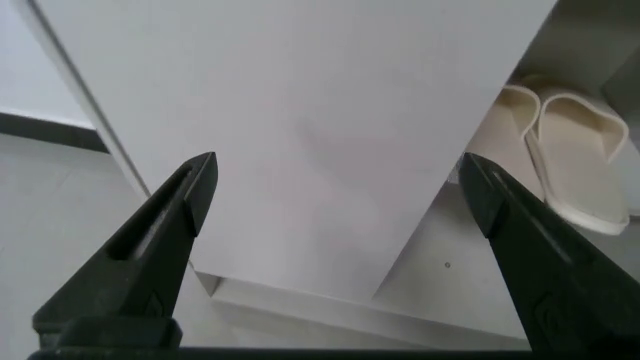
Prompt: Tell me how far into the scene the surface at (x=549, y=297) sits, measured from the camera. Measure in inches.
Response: The surface at (x=549, y=297) sits about 3.0 in away.

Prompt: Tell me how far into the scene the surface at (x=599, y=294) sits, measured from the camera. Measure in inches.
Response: The surface at (x=599, y=294) sits about 2.6 in away.

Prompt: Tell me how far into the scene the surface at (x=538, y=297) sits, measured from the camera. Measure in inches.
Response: The surface at (x=538, y=297) sits about 3.2 in away.

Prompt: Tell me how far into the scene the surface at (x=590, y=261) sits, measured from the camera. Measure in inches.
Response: The surface at (x=590, y=261) sits about 2.9 in away.

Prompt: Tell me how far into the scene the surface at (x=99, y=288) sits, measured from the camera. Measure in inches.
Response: The surface at (x=99, y=288) sits about 2.6 in away.

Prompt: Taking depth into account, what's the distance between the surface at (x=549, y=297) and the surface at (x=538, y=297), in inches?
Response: About 0.2 in, straight-line.

